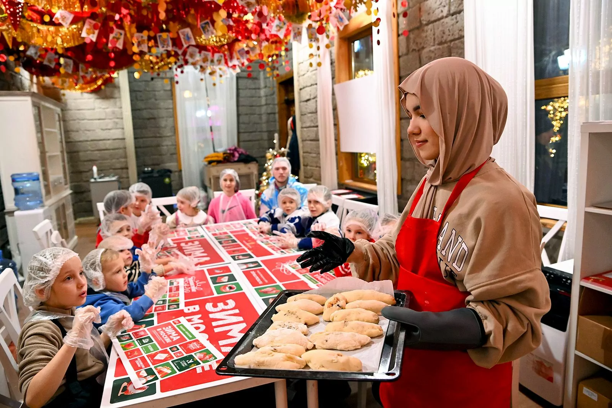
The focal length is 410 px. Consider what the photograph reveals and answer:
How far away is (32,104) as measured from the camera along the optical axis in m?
5.04

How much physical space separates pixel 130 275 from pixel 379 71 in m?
2.89

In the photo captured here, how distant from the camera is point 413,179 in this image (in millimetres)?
3844

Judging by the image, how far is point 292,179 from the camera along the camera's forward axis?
15.3ft

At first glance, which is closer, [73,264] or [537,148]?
[73,264]

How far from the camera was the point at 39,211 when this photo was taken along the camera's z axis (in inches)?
186

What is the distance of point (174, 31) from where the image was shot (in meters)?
3.93

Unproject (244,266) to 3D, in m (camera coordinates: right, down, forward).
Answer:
(-0.38, 0.38, 2.54)

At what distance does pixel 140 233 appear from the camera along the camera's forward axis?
330 centimetres

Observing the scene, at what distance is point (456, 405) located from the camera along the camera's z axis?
1.17 meters

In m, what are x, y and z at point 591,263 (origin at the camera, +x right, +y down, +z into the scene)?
(1.35, 0.28, 1.95)

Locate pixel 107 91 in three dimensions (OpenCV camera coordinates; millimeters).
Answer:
(-3836, -2171, 7945)

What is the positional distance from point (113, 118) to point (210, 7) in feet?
17.3

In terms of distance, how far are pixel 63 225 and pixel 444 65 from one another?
6384mm

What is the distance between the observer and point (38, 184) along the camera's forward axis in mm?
5023

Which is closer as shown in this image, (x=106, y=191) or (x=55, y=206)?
(x=55, y=206)

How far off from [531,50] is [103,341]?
2777 mm

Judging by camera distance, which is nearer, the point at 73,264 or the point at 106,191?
the point at 73,264

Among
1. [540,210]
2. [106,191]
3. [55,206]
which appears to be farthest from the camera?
[106,191]

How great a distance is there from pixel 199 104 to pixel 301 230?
19.2 ft

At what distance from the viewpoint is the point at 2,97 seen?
4867 millimetres

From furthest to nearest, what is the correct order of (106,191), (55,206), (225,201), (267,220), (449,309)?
1. (106,191)
2. (55,206)
3. (225,201)
4. (267,220)
5. (449,309)

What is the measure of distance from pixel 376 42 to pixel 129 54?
2781mm
